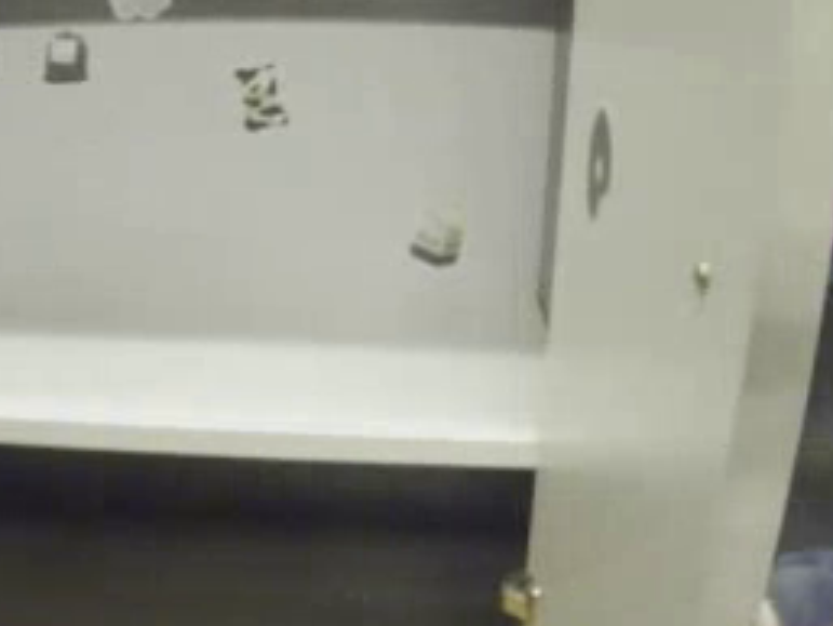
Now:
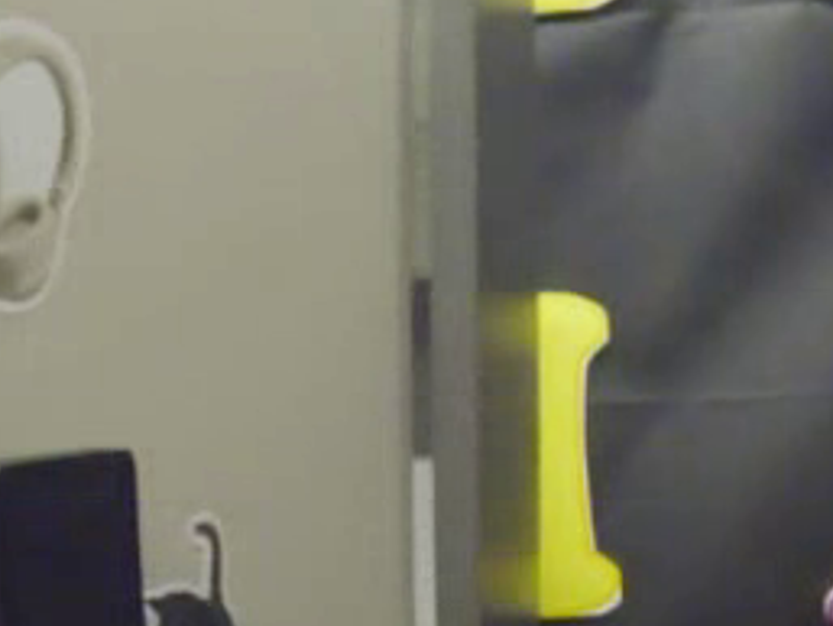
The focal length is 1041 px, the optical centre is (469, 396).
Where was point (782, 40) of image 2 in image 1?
out of view
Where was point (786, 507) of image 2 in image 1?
hidden
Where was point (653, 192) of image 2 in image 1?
out of view
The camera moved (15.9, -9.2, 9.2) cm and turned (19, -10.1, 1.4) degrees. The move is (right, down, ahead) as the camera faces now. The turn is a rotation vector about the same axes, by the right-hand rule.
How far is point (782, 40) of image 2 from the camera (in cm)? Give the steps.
In image 1: out of view, so can't triangulate
Estimated depth ≈ 85.4 cm
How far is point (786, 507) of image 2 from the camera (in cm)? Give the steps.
In image 1: hidden, so can't triangulate
Estimated depth ≈ 87.1 cm
